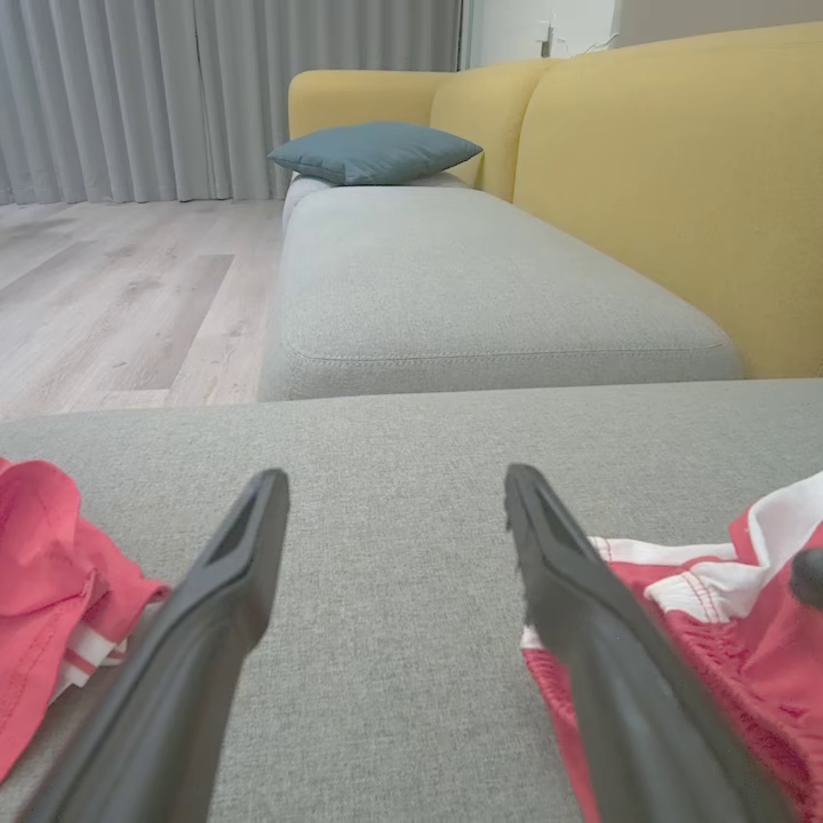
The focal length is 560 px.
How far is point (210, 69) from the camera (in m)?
3.066
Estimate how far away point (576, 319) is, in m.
0.635
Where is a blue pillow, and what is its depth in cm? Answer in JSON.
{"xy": [385, 152], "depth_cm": 153.7}
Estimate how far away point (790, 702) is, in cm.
14.6
